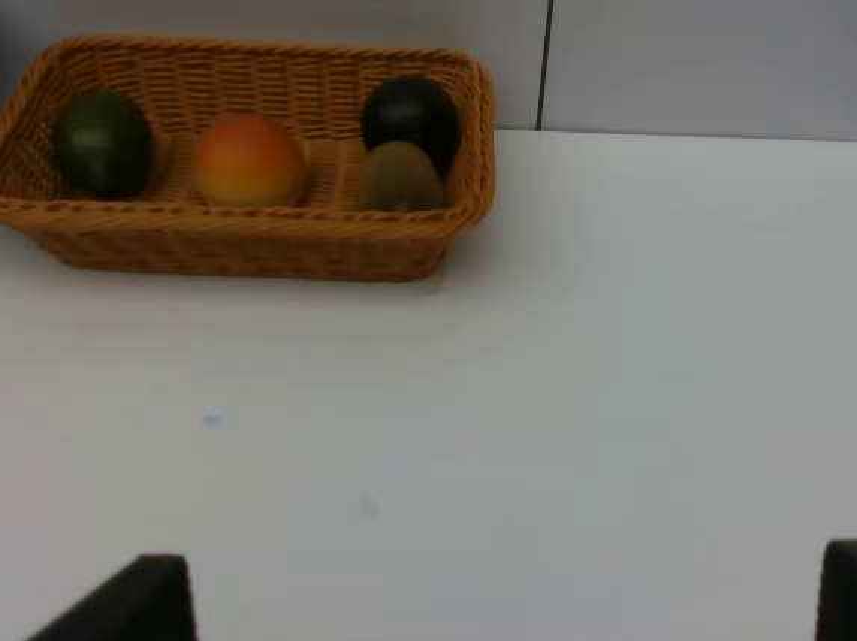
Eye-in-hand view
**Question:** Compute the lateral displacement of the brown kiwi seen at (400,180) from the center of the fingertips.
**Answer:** Left 44 millimeters

